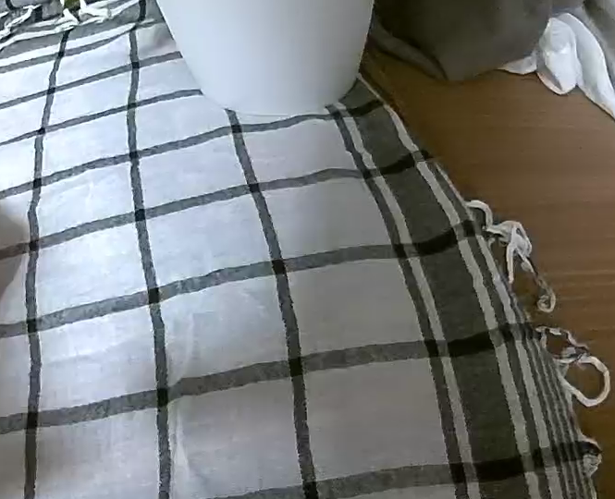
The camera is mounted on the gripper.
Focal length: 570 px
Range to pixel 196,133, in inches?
13.0

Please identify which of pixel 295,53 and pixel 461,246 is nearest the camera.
pixel 461,246

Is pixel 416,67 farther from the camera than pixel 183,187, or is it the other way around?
pixel 416,67

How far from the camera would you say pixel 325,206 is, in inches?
11.3

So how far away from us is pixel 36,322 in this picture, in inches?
9.7

